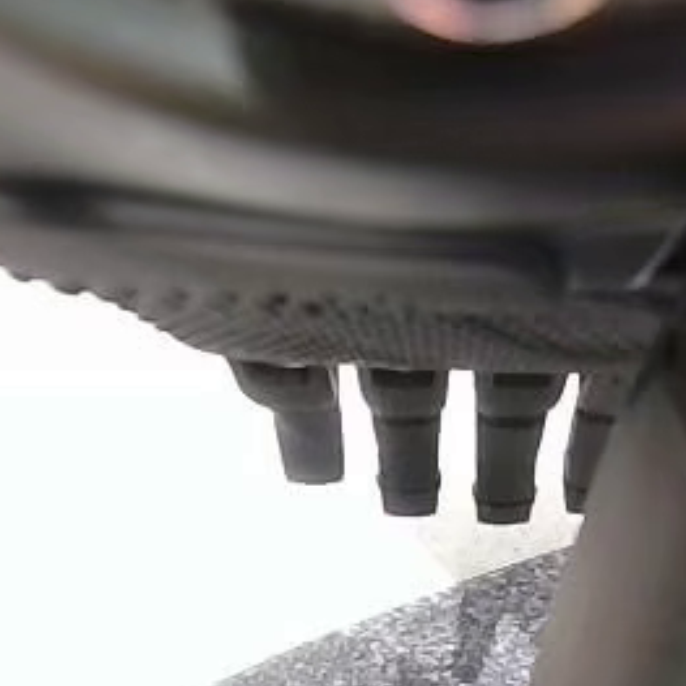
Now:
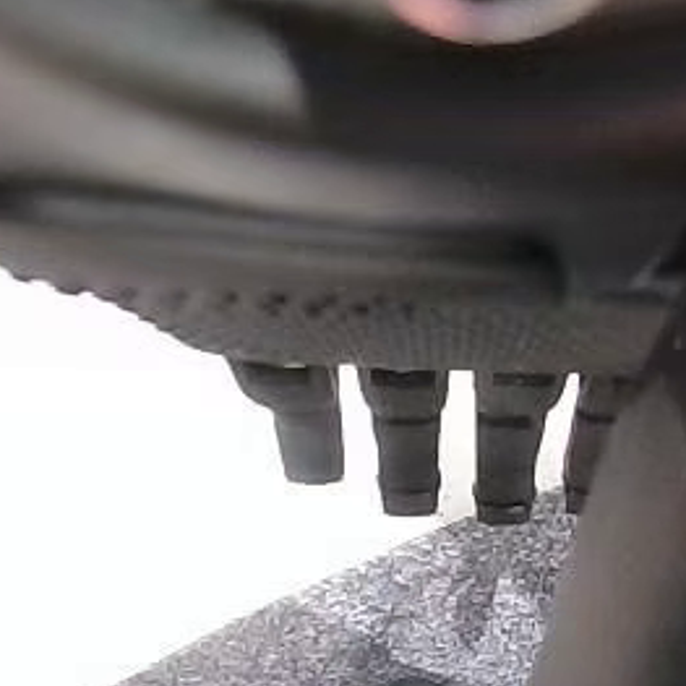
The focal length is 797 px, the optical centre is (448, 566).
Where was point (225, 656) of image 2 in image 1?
[292, 678]
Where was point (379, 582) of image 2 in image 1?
[451, 615]
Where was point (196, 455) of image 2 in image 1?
[278, 476]
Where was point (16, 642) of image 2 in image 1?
[84, 651]
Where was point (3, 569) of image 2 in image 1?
[77, 577]
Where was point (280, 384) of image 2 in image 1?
on the gripper
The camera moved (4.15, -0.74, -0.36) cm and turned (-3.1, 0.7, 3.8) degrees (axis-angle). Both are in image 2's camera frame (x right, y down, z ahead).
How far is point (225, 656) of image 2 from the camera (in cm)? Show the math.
In image 1: (292, 678)
Lens distortion: small
Corrected for the turn = (292, 678) rotated by (3.1, -0.7, -3.8) degrees = (289, 645)
Shift in x = 289 - 225 = 64 px
Pixels from centre = 289 - 448 = -159 px
Depth = (focal length · move right - pixels from centre · move ahead) / shift = (797 · 4.15 - (-159) · (-0.36)) / 64 = (3307.55 - 57.24) / 64 = 3250.31 / 64 = 50.8 cm
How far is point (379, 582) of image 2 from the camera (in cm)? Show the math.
In image 1: (451, 615)
Lens distortion: small
Corrected for the turn = (451, 615) rotated by (3.1, -0.7, -3.8) degrees = (443, 572)
Shift in x = 443 - 379 = 64 px
Pixels from centre = 443 - 448 = -5 px
Depth = (focal length · move right - pixels from centre · move ahead) / shift = (797 · 4.15 - (-5) · (-0.36)) / 64 = (3307.55 - 1.8) / 64 = 3305.75 / 64 = 51.7 cm
